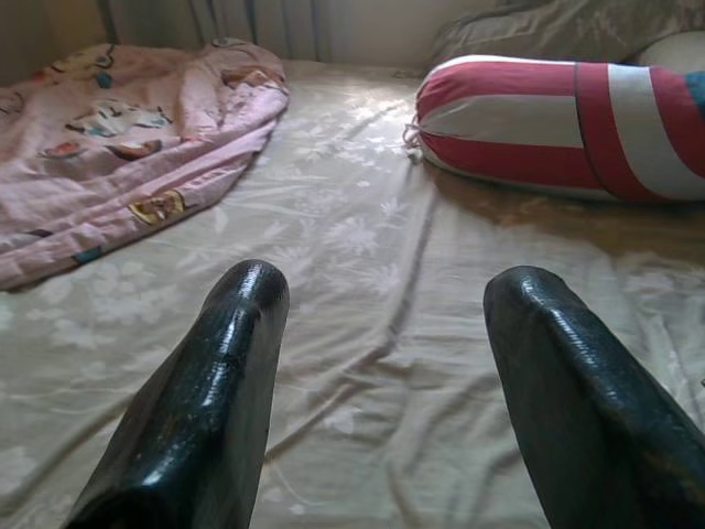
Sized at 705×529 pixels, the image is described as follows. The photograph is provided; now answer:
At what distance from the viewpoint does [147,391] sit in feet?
0.21

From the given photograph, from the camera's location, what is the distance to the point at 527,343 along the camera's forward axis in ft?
0.27

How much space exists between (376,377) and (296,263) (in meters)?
0.21

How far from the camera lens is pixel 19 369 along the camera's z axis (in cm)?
42.9

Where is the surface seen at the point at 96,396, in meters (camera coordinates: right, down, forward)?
(-0.239, 0.123, 0.413)

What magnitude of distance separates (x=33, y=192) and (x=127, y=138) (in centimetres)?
27.1

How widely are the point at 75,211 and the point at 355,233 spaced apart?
0.39 metres

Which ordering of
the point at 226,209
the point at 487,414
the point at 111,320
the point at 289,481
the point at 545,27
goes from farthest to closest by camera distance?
the point at 545,27 > the point at 226,209 > the point at 111,320 > the point at 487,414 > the point at 289,481

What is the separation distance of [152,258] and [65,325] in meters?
0.14

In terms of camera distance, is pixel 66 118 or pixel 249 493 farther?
pixel 66 118

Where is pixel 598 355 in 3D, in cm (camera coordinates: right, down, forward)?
(3.7, 1.3, 6.5)

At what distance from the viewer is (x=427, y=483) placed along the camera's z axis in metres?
0.36

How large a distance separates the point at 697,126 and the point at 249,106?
0.75 m

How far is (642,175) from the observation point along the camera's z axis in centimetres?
65.2

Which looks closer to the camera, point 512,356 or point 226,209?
point 512,356

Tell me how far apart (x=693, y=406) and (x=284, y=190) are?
1.995ft

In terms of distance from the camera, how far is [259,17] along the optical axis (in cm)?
136.7

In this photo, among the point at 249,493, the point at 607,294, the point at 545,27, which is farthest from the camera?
the point at 545,27

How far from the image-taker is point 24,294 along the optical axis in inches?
20.12

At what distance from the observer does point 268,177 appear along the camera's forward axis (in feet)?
2.54

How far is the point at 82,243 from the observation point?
0.56m

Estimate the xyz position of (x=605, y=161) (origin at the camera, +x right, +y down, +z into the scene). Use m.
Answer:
(0.378, -0.154, 0.651)

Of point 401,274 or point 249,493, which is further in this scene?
point 401,274
